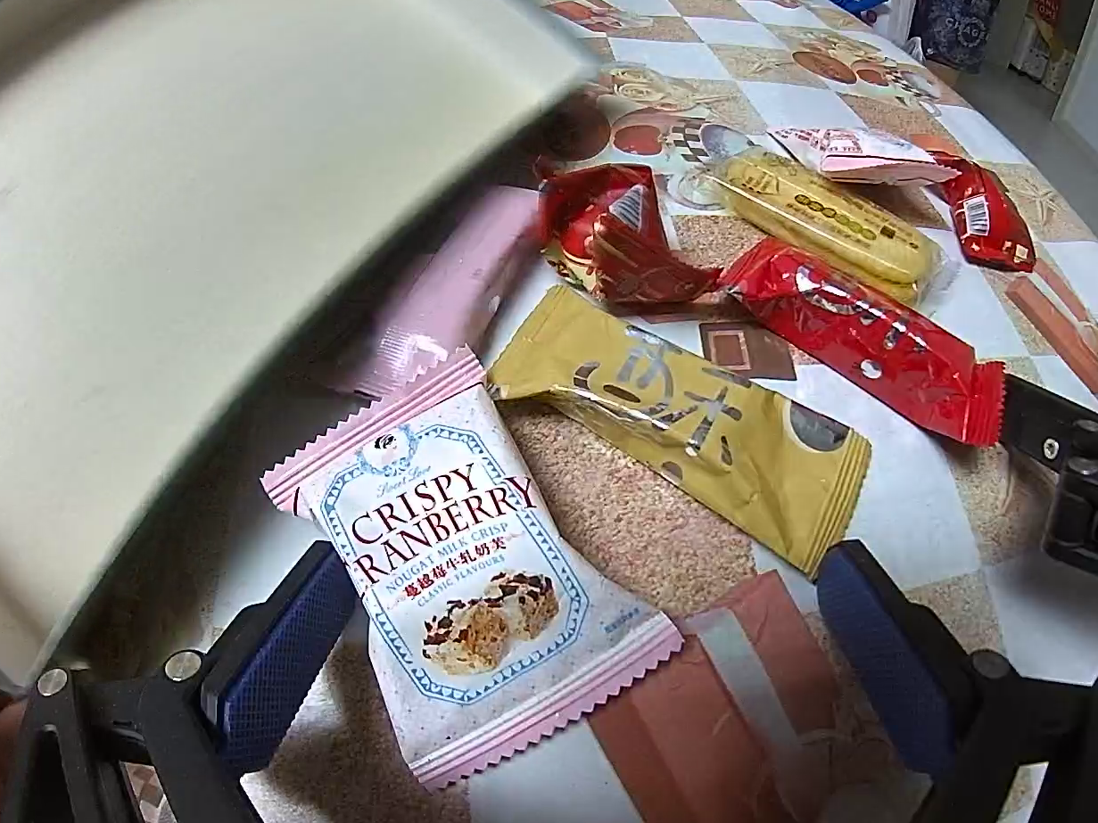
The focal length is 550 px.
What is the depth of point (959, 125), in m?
0.238
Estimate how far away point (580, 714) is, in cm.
8.9
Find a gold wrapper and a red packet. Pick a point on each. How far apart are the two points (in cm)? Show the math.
Gold wrapper: at (749, 453), depth ≈ 11.4 cm
Red packet: at (873, 341), depth ≈ 12.5 cm
Gap in the image plane ≈ 4.6 cm
Depth gap = 12.5 - 11.4 = 1.1 cm
Straight-line distance = √(gap in the image plane² + depth gap²) = √(4.6² + 1.1²) = 4.7 cm
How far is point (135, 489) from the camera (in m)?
0.090
